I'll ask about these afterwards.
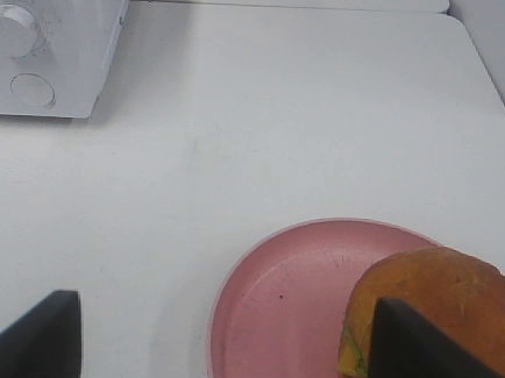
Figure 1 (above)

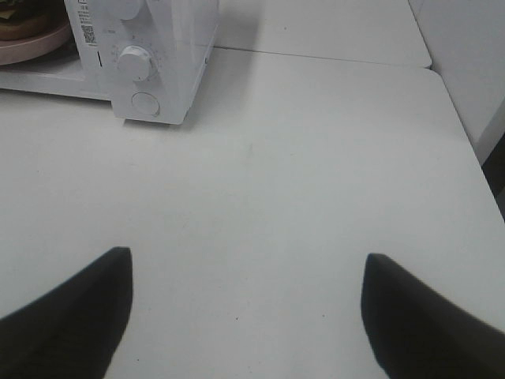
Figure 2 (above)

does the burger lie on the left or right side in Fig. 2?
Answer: left
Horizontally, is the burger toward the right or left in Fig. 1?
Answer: right
